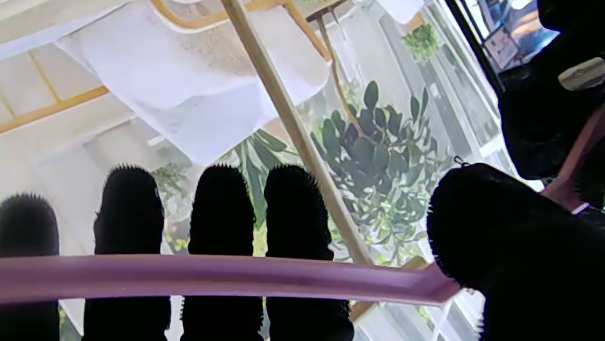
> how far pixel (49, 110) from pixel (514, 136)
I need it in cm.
44.7 centimetres
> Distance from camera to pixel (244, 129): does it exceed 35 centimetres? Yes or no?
yes
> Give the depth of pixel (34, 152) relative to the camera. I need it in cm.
42.8 centimetres
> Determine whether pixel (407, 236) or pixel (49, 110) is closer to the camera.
pixel (49, 110)
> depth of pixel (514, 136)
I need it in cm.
20.3 centimetres
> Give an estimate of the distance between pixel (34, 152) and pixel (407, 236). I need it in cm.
57.5 centimetres
